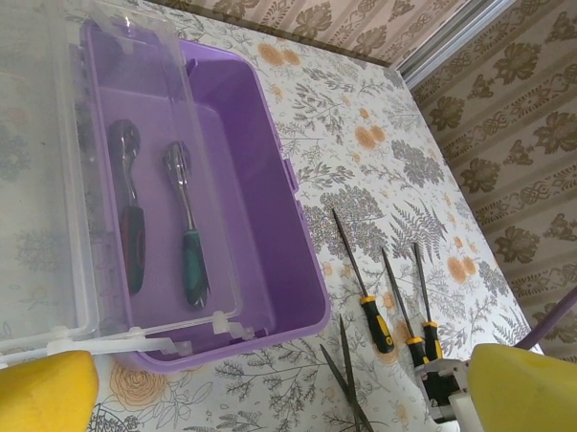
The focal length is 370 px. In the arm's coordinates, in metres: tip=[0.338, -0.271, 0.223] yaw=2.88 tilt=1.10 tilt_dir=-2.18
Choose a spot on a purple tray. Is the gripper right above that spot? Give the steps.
Purple tray: pixel (264, 272)
Where the gripper would land: (110, 419)
Offset right in the picture ~ 0.107 m
Offset up in the picture ~ 0.124 m
Picture right, in the arm's axes = (cos(yaw), sin(yaw)) = (cos(2.88), sin(2.88)) = (-0.966, 0.259)
Picture up, in the arm's axes = (-sin(yaw), cos(yaw)) = (-0.259, -0.966)
Move = offset right * picture right + offset up * picture up = 0.107 * (-0.966, 0.259) + 0.124 * (-0.259, -0.966) = (-0.135, -0.092) m
Goal = tip + move = (0.338, -0.271) + (-0.135, -0.092) = (0.203, -0.363) m
Distance to move = sqrt((-0.135)**2 + (-0.092)**2) = 0.163 m
Lined up (within 0.02 m)? 0.163 >= 0.02, so no
